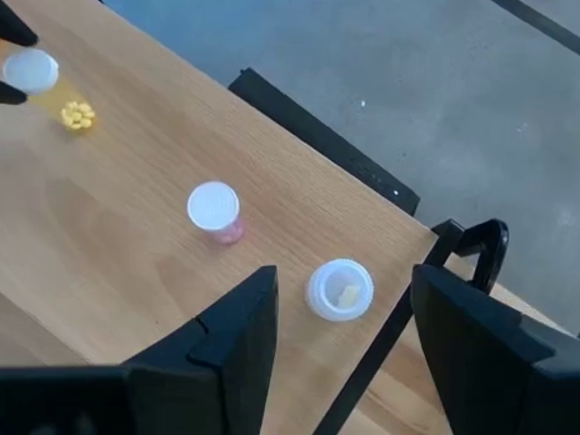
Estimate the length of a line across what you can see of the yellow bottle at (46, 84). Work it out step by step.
True size ≈ 6.3 cm
Edges: (12, 54), (92, 124)
Size in pixels = √((92 − 12)² + (124 − 54)²) = 106 px
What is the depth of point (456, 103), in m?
1.415
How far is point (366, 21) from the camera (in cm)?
147.1
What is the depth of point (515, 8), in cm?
153.6
